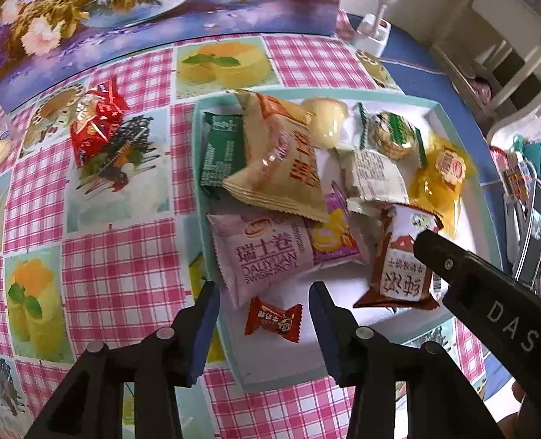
Q1. What's the range from the camera to the pink Swiss-roll pack at [264, 255]?
A1. 146 millimeters

Q2. If you measured straight from the pink Swiss-roll pack at [264, 255] to the green pack at [222, 149] with a ruler, what would you get?
A2. 88 millimeters

Q3. How much is the distance from the teal-rimmed white tray at [201, 176] to the checked pink tablecloth at [114, 263]?
A3. 104 millimeters

Q4. What is the depth value of the green pack at [222, 149]?
A4. 176 millimeters

Q5. Check whether the distance from the camera to the red pack at [94, 121] is below 300 millimeters.
A5. yes

Q6. How much distance separates the camera from the spot at pixel [295, 129]?
A6. 142 millimeters

